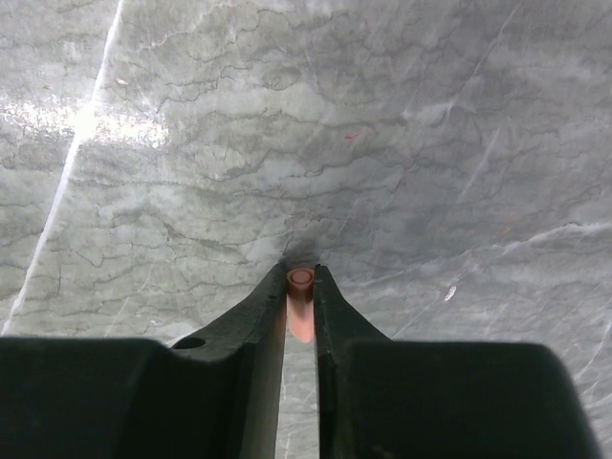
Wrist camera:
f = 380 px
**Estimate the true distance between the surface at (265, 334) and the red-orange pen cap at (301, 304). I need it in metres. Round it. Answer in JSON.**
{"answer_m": 0.06}

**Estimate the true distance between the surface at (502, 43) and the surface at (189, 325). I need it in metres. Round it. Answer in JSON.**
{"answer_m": 0.15}

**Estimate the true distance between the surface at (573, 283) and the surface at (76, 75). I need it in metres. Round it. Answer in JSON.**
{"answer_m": 0.21}

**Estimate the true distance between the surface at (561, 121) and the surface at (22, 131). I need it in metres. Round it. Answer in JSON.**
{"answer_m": 0.17}

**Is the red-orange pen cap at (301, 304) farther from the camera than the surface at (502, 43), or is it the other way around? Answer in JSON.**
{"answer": "red-orange pen cap at (301, 304)"}

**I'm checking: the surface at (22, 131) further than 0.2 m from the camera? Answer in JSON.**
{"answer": false}

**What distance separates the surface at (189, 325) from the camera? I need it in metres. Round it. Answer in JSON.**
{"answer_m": 0.16}

